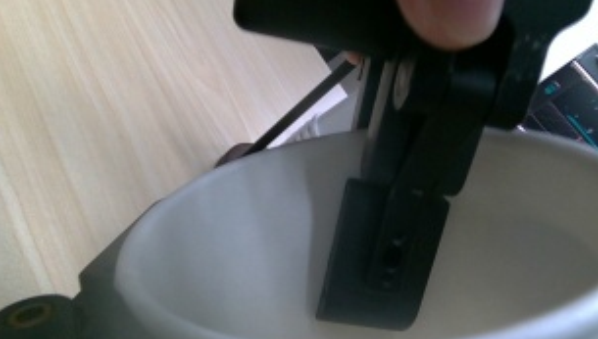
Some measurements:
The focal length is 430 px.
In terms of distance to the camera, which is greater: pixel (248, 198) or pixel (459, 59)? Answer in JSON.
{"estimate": "pixel (248, 198)"}
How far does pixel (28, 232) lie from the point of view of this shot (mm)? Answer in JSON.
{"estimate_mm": 151}
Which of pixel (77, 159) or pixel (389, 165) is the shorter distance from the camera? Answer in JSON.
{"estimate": "pixel (389, 165)"}
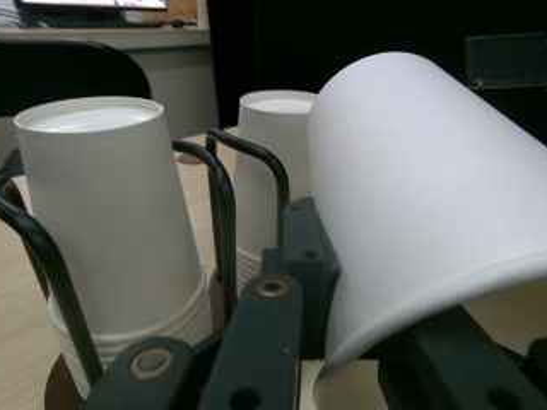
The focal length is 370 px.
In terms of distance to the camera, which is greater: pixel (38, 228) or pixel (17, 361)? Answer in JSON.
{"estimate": "pixel (17, 361)"}
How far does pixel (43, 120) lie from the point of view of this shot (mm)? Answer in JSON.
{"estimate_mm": 145}
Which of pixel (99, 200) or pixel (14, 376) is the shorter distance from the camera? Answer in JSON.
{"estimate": "pixel (99, 200)"}
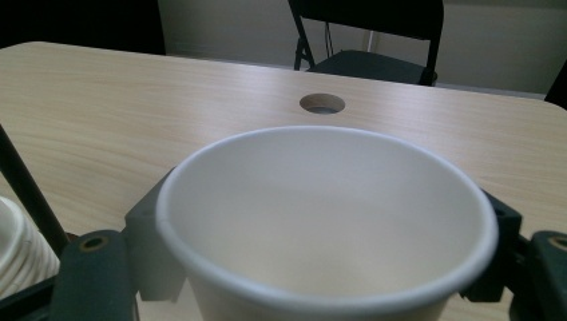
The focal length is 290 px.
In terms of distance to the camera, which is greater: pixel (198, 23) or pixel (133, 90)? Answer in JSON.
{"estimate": "pixel (198, 23)"}
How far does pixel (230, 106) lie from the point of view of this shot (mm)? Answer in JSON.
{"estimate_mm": 313}
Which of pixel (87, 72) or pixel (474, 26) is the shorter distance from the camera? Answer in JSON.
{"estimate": "pixel (87, 72)"}
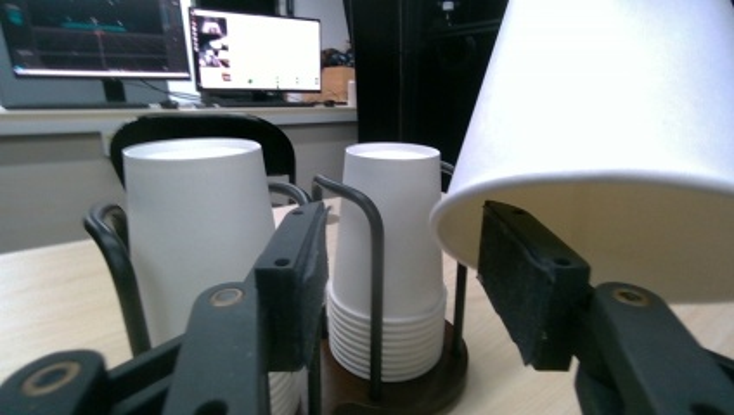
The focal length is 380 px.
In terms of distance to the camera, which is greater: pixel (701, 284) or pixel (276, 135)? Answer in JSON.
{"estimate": "pixel (276, 135)"}
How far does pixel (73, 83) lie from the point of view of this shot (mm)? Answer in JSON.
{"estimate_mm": 1539}
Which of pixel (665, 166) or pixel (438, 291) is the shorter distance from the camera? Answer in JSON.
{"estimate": "pixel (665, 166)"}
